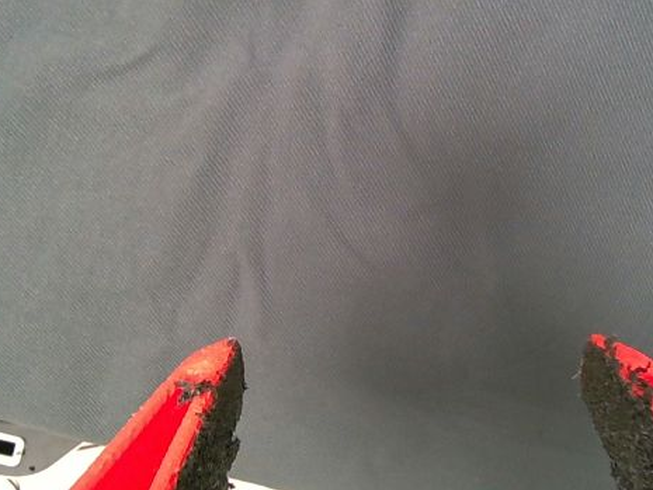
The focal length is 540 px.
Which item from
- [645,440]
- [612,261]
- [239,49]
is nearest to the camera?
[645,440]

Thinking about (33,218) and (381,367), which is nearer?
(33,218)

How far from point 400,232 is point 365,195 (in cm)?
1.7

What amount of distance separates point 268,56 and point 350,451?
14.4 cm

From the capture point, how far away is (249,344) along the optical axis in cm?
19.0

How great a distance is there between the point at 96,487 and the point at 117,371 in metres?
0.13

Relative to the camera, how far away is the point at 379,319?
187mm

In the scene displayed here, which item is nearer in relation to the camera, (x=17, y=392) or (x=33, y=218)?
(x=33, y=218)

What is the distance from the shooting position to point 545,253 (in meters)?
0.18

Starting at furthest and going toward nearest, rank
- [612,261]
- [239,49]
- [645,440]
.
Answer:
[612,261]
[239,49]
[645,440]

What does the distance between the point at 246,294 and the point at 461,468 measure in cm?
11.0

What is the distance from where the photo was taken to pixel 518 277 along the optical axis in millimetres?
182

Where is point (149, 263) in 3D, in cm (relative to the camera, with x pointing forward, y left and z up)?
(17.9, 5.7, -0.6)

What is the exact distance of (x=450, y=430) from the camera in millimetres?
204

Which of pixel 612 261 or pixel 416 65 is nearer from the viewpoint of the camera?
pixel 416 65

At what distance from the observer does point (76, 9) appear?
152 millimetres

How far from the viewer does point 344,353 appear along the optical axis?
192 mm

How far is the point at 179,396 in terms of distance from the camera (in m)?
0.08

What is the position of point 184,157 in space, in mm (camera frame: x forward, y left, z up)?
(167, 43, 26)

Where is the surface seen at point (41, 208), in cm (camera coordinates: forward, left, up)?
(17.2, 8.7, 1.1)

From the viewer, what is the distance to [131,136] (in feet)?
0.54

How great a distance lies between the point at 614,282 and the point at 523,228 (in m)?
0.04
